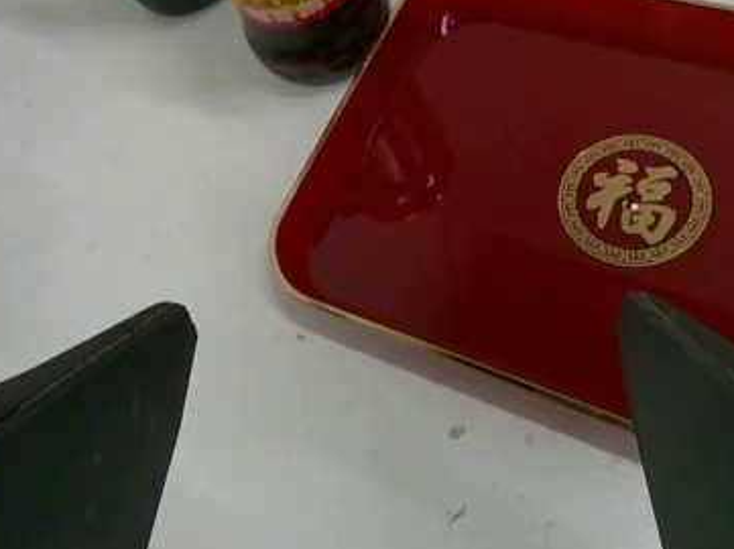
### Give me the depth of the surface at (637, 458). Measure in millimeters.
Roughly 257 mm.

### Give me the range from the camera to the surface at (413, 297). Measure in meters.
Roughly 0.299 m.

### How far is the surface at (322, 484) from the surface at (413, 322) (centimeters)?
Roughly 6.5 cm.

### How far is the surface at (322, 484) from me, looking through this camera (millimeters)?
Roughly 284 mm.

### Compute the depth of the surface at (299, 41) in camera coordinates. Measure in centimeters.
Roughly 32.6 cm.

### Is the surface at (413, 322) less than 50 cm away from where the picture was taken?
Yep.

